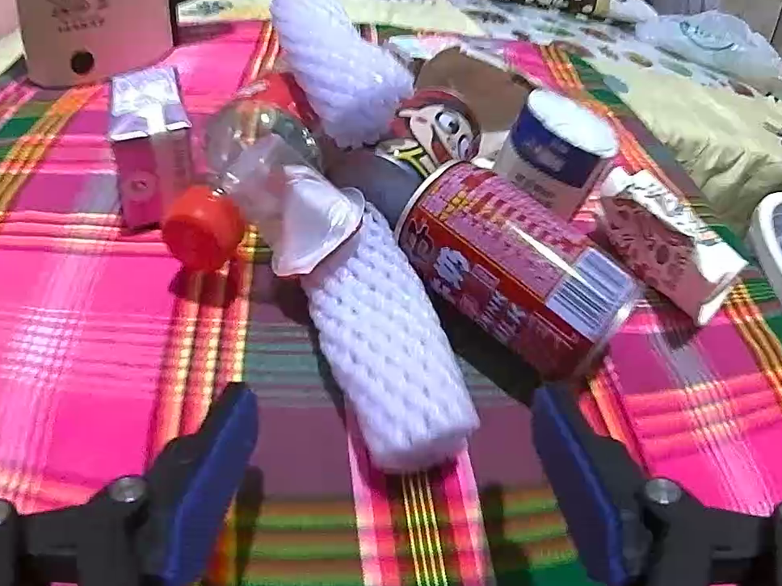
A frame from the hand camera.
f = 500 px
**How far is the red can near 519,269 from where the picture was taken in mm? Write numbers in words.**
One hundred fifty-eight millimetres

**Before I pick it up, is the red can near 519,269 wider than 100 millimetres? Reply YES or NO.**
NO

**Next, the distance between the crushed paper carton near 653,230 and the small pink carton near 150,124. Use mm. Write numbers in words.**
Two hundred twenty-six millimetres

